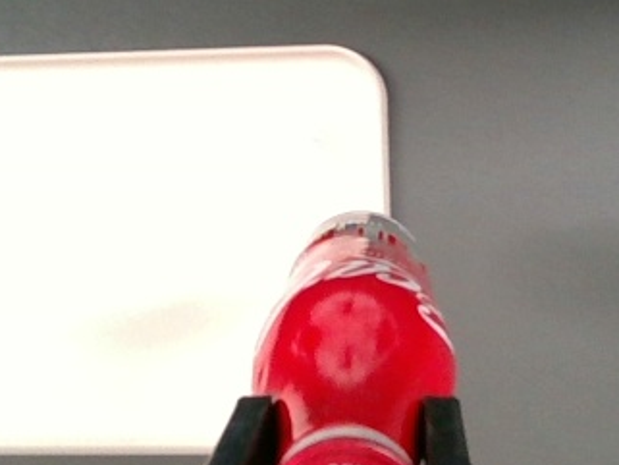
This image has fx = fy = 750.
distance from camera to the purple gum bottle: Not visible.
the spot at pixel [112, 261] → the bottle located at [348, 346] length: 37.8 centimetres.
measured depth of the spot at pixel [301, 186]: 47.6 centimetres.
